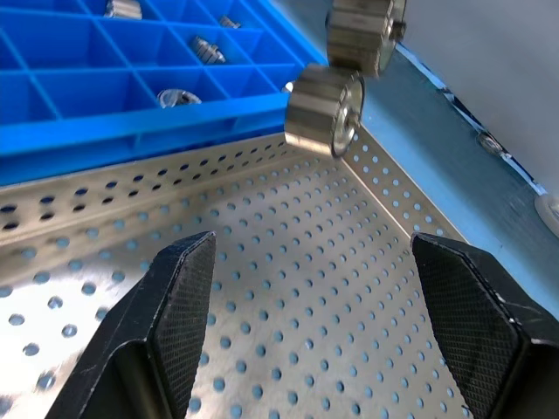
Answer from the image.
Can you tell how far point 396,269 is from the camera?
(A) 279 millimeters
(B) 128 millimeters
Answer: A
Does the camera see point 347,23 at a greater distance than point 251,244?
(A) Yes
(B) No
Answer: B
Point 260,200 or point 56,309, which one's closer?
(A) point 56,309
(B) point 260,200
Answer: A
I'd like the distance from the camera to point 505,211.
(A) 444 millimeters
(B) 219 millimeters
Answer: A
